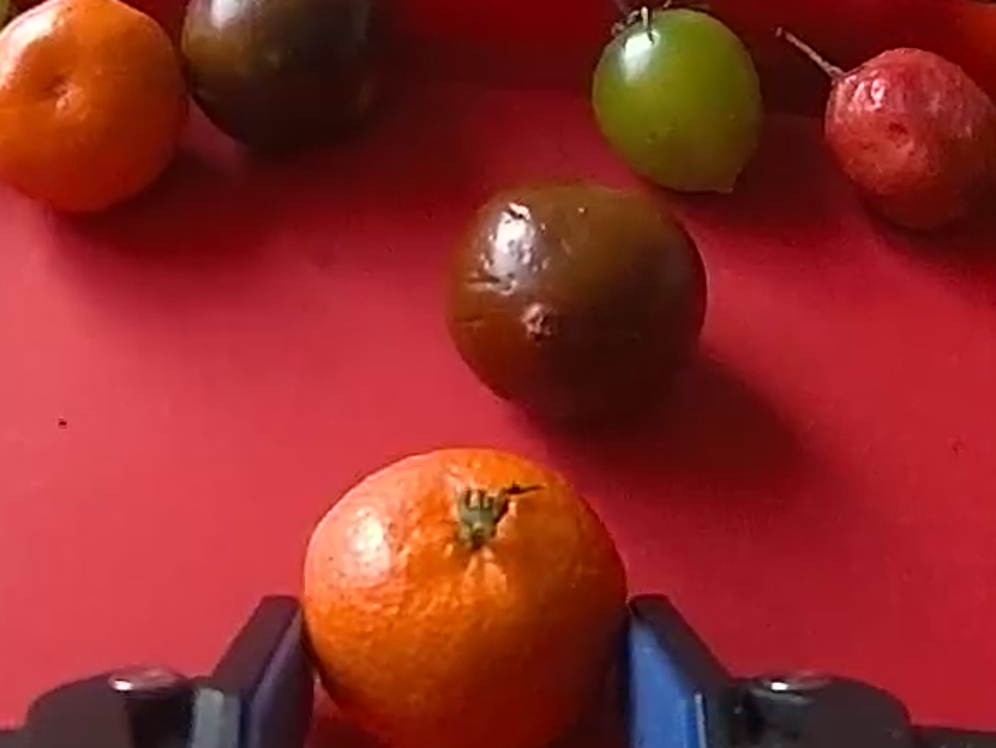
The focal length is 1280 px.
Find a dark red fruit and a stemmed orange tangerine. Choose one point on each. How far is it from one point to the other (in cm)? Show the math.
Dark red fruit: pixel (911, 114), depth ≈ 21.9 cm
Stemmed orange tangerine: pixel (465, 608), depth ≈ 14.0 cm
Offset across the image ≈ 10.6 cm
Depth offset = 21.9 − 14.0 = 7.9 cm
Total distance = √(offset across the image² + depth offset²) = √(10.6² + 7.9²) = 13.2 cm
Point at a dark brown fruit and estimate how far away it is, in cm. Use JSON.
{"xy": [576, 299], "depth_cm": 18.4}
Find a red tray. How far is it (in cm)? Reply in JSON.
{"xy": [28, 428], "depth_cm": 20.2}
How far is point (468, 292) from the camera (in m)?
0.190
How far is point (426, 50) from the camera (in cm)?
25.5
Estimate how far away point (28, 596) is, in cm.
18.3
